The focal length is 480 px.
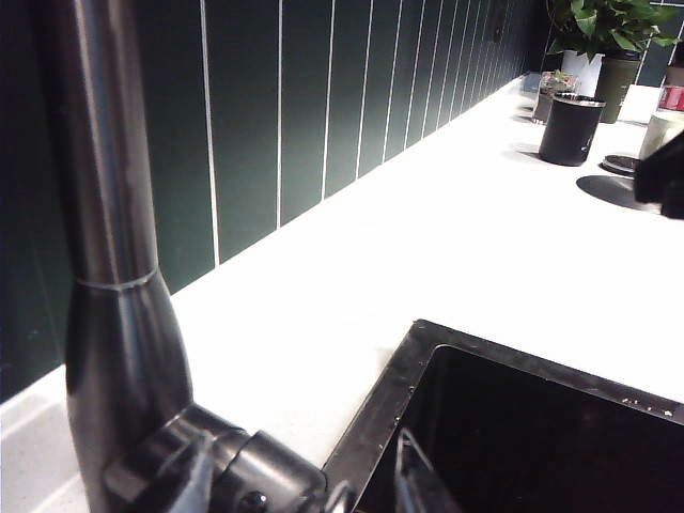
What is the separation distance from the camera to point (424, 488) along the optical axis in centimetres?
8.2

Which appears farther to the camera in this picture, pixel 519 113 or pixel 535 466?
pixel 519 113

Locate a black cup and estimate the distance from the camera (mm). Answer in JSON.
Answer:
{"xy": [570, 129], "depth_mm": 816}

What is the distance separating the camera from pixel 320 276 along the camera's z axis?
449 mm

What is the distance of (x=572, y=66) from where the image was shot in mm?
1418

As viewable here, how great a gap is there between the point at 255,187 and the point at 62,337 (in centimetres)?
16.1

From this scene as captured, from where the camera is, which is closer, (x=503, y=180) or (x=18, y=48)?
(x=18, y=48)

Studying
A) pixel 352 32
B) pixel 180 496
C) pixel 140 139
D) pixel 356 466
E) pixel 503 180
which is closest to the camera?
pixel 180 496

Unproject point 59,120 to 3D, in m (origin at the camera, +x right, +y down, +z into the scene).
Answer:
(-0.072, -0.034, 0.121)

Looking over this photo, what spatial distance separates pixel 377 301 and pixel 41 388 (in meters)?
0.256

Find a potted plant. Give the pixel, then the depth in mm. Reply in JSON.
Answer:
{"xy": [599, 32], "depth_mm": 1329}

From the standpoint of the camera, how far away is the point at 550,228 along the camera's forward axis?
599 mm

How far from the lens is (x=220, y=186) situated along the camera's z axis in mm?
311

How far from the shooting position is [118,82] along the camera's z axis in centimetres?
12.1

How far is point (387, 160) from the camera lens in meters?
0.597

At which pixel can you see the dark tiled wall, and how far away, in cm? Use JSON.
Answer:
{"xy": [322, 96], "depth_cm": 40.1}

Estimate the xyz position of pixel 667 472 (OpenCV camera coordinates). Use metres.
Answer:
(0.212, 0.144, 0.325)

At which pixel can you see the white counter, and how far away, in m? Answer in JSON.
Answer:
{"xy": [450, 235], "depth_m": 0.555}

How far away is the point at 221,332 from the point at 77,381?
183mm

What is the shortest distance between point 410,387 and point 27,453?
0.210 metres

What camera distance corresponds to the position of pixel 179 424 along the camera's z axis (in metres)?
0.166
